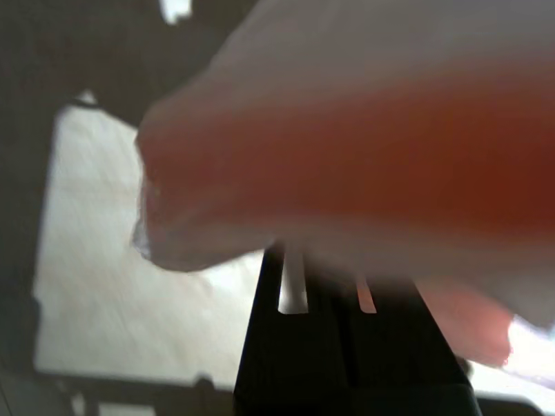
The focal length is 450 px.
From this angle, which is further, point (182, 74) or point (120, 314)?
point (120, 314)

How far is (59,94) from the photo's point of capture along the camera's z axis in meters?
0.364

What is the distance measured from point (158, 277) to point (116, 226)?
0.070 meters

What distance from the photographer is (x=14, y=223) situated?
0.434m

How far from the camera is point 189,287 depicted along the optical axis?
18.36 inches

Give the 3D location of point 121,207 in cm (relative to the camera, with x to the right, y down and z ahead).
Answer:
(-14.6, -0.1, 42.1)

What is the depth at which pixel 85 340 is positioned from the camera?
1.663 feet

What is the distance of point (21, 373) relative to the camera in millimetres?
537

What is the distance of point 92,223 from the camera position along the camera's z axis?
431 millimetres

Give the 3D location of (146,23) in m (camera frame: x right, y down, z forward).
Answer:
(-0.097, -0.137, 0.330)

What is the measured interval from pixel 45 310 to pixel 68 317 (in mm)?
25

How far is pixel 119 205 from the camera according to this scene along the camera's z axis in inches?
16.51

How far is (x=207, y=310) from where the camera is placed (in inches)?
18.89

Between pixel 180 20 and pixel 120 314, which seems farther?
pixel 120 314

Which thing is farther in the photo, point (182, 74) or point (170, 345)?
point (170, 345)

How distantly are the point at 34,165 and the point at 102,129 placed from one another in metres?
0.078

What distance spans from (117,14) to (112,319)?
1.032 feet

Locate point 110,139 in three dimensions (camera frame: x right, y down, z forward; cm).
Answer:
(-14.3, -5.9, 38.4)

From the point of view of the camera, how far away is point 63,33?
1.107 ft

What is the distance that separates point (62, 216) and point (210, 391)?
0.266 meters

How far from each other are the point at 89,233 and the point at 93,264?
0.037 metres
